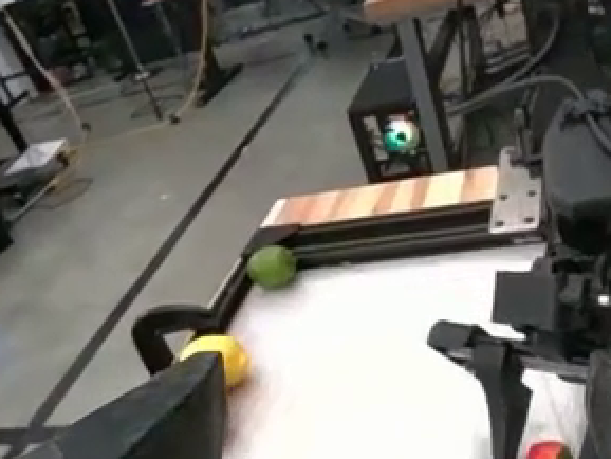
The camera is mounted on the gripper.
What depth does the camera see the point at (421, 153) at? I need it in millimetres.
It's roughly 2311 millimetres from the lens.

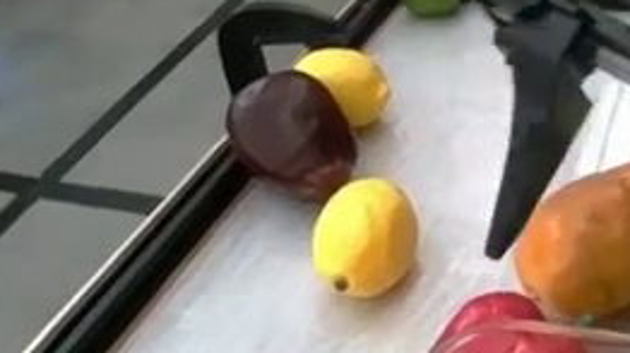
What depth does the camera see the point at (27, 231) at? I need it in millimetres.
It's roughly 2056 millimetres from the lens.

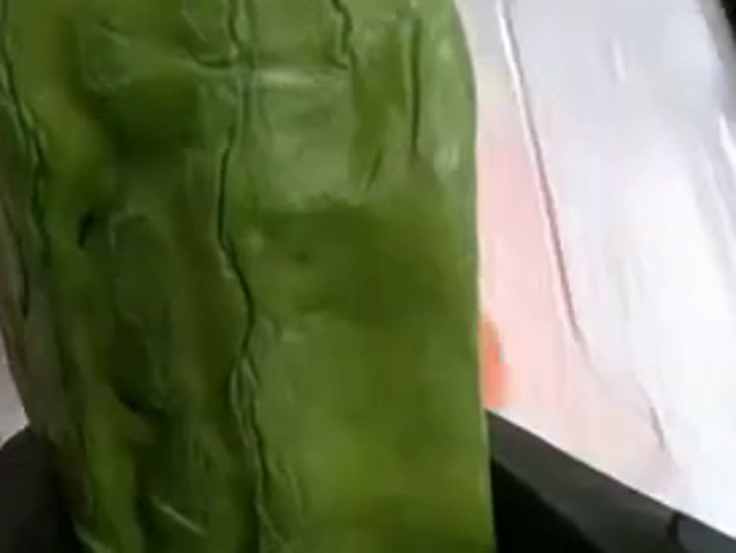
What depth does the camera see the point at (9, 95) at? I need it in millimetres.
It's roughly 72 millimetres from the lens.

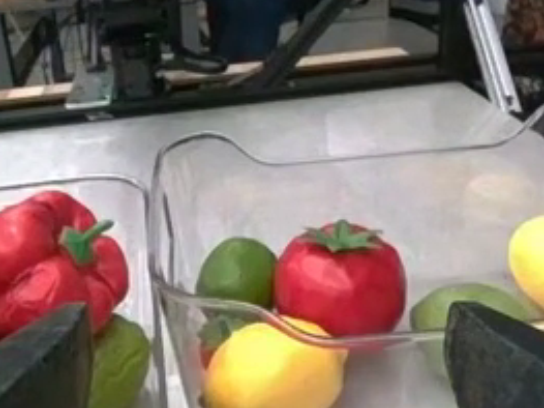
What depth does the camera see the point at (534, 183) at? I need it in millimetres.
It's roughly 431 millimetres from the lens.

